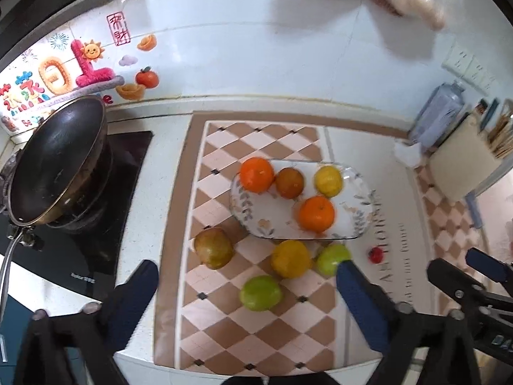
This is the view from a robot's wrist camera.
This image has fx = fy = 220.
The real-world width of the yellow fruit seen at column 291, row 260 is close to 5.8 cm.
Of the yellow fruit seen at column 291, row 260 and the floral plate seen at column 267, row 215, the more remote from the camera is the floral plate.
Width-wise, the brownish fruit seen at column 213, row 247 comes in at 5.4 cm.
